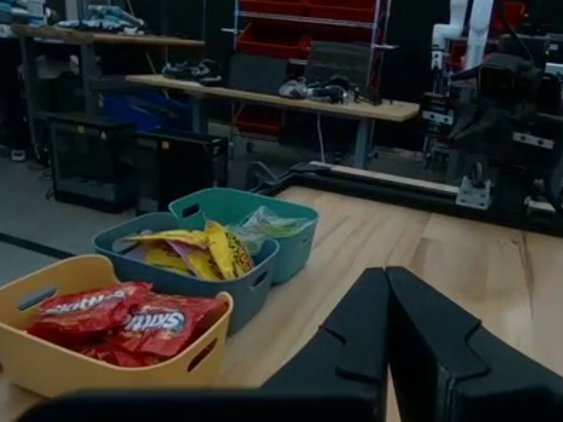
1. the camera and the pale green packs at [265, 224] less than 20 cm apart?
Nope
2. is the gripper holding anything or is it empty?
looks empty
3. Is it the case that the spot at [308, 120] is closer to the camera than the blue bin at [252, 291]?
Nope
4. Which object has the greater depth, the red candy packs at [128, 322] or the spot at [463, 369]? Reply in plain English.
Looks like the red candy packs at [128, 322].
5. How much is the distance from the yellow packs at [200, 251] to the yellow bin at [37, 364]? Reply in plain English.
That's roughly 14.2 cm.
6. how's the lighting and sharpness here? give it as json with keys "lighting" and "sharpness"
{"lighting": "dim", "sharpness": "a bit soft"}
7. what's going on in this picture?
a black gripper is over a wooden table with three plastic bins of packaged snacks on the left, and a workshop with benches and equipment sits behind it.
